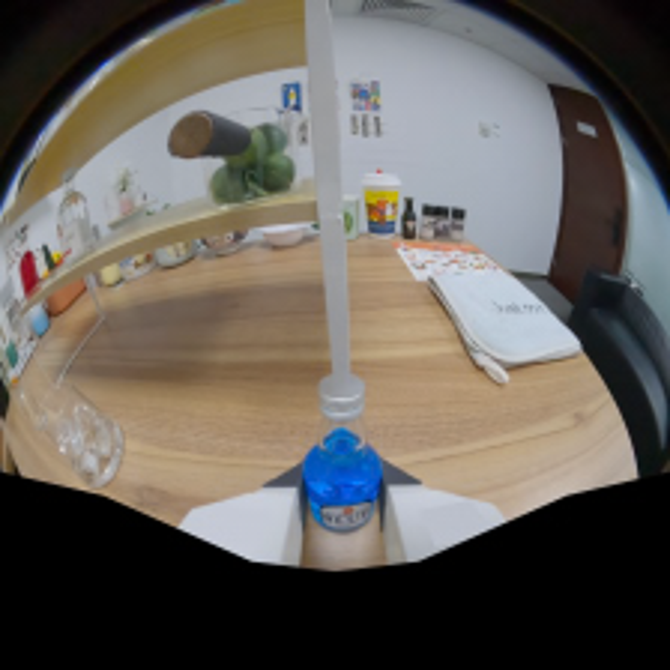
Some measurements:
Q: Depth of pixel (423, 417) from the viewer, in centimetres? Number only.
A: 19.8
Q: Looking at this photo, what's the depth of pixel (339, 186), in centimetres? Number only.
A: 10.1
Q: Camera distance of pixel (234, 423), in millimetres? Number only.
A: 201
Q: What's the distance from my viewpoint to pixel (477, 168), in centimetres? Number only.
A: 149.9
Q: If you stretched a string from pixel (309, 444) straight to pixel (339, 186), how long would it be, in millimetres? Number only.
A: 171
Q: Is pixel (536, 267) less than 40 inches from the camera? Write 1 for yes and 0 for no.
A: 0
